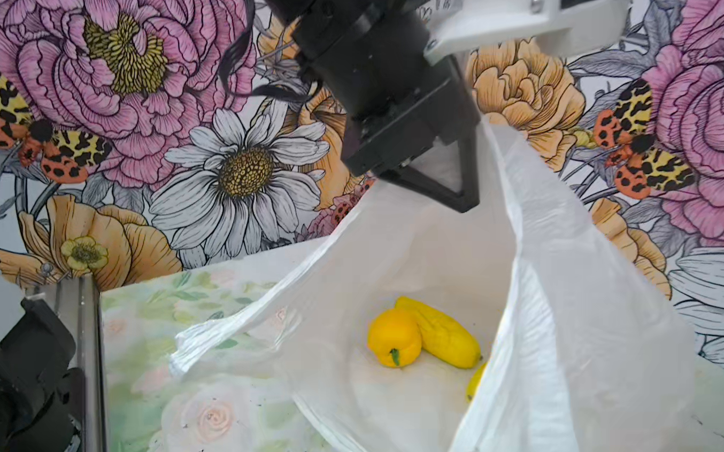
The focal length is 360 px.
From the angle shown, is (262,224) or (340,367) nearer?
(340,367)

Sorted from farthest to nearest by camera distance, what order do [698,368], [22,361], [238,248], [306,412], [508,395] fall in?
1. [238,248]
2. [698,368]
3. [306,412]
4. [22,361]
5. [508,395]

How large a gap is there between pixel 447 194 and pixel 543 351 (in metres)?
0.108

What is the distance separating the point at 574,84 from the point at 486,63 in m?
0.176

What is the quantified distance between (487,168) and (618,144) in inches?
18.97

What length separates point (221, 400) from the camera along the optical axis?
0.372 meters

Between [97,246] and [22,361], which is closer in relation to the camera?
[22,361]

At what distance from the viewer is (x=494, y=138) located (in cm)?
21.3

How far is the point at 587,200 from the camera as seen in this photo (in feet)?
2.127

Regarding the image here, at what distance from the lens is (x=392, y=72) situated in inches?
7.62

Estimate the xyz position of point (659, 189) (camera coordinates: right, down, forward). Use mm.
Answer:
(419, -43, 571)

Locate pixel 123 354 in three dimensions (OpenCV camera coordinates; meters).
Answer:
(-0.304, 0.153, 0.413)

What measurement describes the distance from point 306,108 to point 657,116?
1.709ft

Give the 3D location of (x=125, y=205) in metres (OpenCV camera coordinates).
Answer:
(-0.376, -0.029, 0.540)

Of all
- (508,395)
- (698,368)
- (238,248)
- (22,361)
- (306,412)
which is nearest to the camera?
(508,395)

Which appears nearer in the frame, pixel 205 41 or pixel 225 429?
pixel 225 429

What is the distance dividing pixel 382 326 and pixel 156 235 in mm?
417

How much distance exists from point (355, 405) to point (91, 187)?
48.1 centimetres

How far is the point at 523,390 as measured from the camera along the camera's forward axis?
0.597 feet

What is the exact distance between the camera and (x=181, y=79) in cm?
53.3

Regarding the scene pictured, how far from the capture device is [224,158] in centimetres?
60.8

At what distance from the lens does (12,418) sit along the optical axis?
22.8 centimetres

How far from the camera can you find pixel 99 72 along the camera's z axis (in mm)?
473
